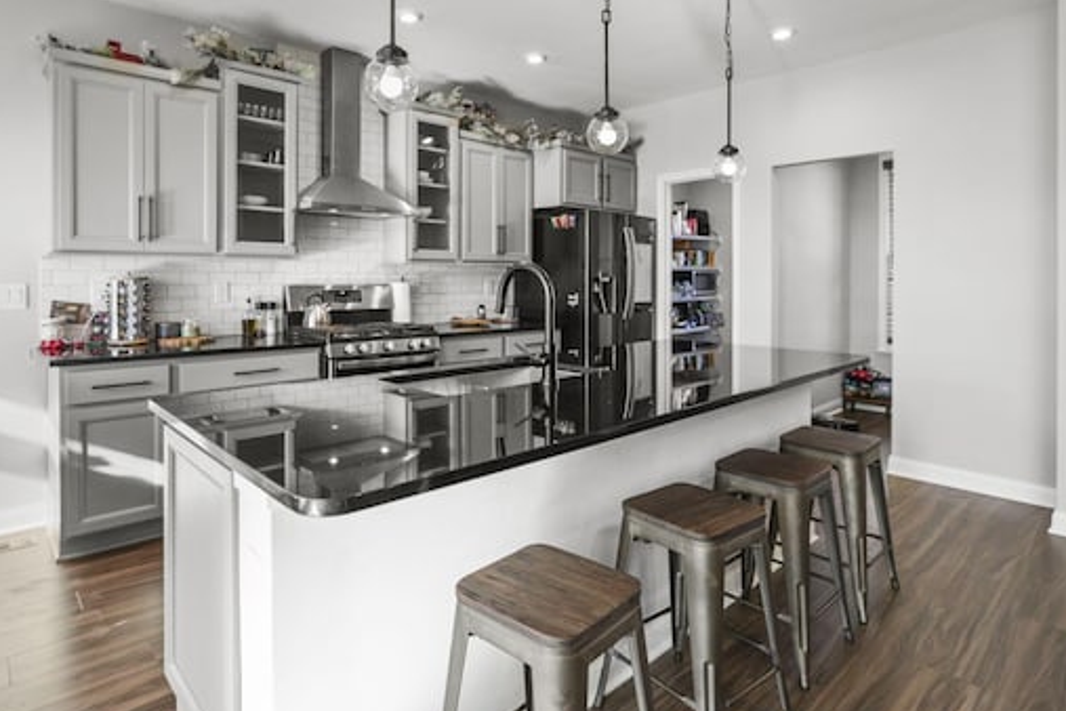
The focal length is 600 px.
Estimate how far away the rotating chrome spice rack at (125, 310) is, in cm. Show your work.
Edge pixels: (128, 274), (128, 347)
Physical size ≈ 39.1 cm
Size in the image = 347 - 274 = 73 px
Depth = focal length * physical size / size in the image = 600 * 39.1 / 73 = 321.4 cm
